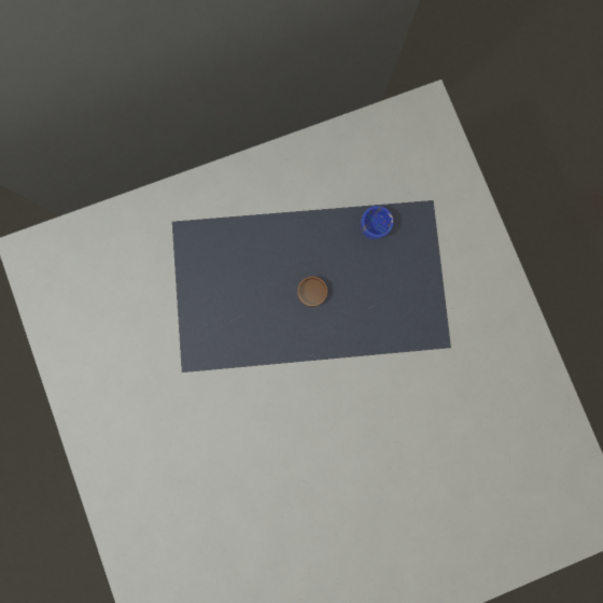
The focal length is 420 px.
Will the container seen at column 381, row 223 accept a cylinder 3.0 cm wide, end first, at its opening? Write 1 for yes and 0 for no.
1
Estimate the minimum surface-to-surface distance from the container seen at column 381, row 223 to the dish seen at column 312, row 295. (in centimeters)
13.2
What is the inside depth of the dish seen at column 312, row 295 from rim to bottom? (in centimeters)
1.8
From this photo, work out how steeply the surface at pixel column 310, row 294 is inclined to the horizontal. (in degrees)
0
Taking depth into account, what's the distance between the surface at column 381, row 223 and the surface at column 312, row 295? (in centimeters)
21.1
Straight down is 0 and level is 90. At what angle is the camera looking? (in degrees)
5
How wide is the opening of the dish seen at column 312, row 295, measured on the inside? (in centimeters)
5.5
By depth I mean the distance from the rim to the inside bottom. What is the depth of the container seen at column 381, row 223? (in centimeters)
3.0
